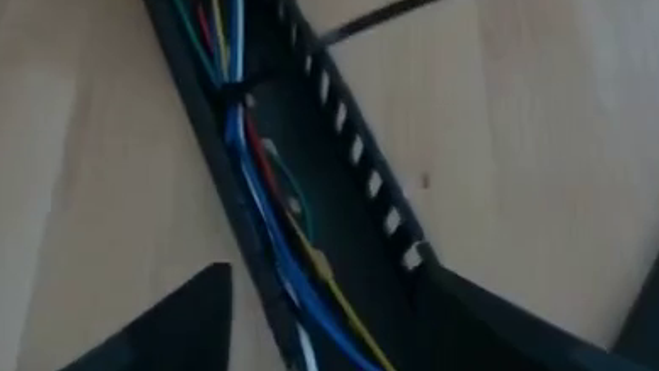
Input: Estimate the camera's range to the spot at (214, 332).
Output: about 8.4 centimetres
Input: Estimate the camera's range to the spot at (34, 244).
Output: about 19.4 centimetres
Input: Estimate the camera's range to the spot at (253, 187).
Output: about 20.4 centimetres
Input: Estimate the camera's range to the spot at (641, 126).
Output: about 23.7 centimetres
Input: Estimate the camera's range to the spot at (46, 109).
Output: about 21.7 centimetres
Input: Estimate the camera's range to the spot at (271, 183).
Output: about 20.8 centimetres
